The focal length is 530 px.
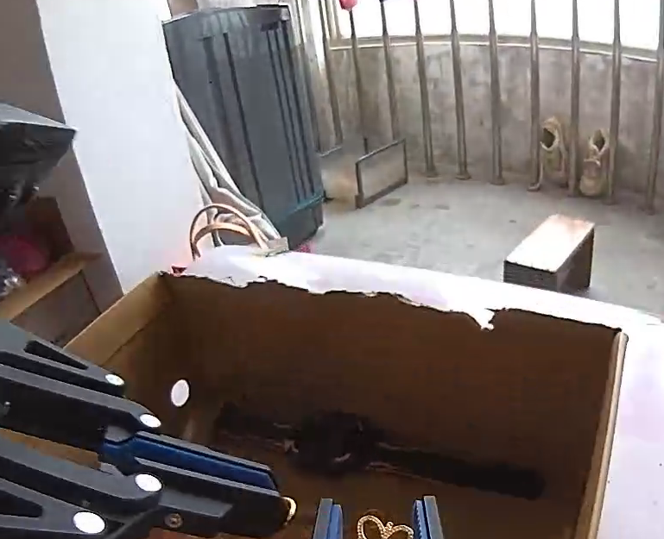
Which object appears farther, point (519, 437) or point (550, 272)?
point (550, 272)

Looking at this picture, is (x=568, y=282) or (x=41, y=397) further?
(x=568, y=282)

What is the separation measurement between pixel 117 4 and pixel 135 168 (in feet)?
1.274

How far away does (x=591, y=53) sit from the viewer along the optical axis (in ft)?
5.236

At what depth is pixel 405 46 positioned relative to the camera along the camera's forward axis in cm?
202.8

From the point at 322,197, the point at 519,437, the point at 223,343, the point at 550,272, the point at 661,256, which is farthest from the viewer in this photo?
the point at 322,197

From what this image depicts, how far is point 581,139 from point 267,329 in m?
1.804

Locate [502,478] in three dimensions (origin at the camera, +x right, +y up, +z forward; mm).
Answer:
(100, -120, 282)

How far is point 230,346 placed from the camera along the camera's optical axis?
0.361 metres

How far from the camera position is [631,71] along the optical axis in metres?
1.536

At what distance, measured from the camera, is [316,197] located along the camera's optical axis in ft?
5.811

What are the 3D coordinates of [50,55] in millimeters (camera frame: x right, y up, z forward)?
(-567, 463, 909)

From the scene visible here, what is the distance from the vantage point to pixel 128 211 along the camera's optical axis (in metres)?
1.155

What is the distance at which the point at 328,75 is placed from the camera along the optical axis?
91.33 inches

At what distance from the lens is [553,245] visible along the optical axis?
1.148 meters

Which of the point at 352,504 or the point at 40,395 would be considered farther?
the point at 352,504

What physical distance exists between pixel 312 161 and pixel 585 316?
1.384 meters

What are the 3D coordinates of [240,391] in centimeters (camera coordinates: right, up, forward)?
(-6.8, -8.8, 38.1)

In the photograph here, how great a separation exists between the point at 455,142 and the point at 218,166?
110.6 cm

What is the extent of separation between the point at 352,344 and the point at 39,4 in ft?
3.310

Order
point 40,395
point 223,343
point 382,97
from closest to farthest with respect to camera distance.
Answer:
point 40,395, point 223,343, point 382,97

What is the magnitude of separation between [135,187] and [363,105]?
137.3cm

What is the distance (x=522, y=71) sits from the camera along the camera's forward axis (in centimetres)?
179.1
